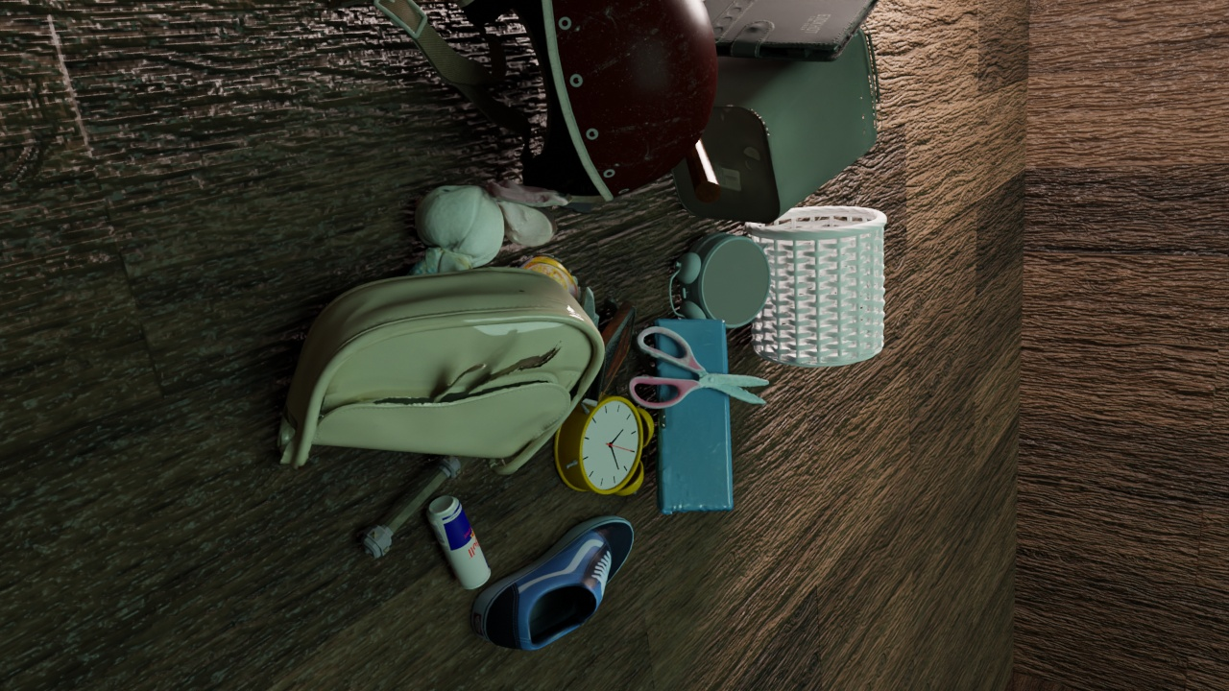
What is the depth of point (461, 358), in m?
0.619
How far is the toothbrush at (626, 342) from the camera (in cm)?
105.4
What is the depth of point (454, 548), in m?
0.816
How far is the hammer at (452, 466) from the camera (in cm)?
82.2
